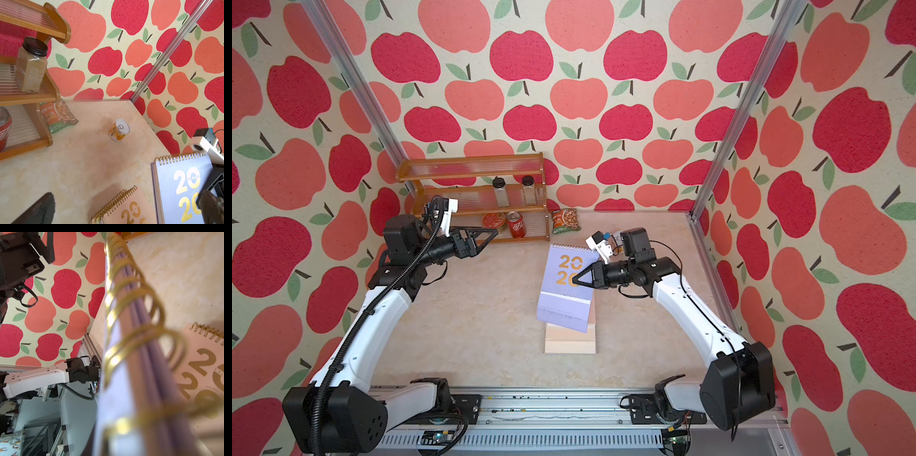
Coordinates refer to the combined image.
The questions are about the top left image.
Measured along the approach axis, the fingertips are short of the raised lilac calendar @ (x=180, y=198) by 0.102 m.
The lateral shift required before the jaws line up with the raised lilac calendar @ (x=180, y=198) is 0.097 m to the right.
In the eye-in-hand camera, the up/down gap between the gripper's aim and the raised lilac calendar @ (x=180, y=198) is 0.145 m down.
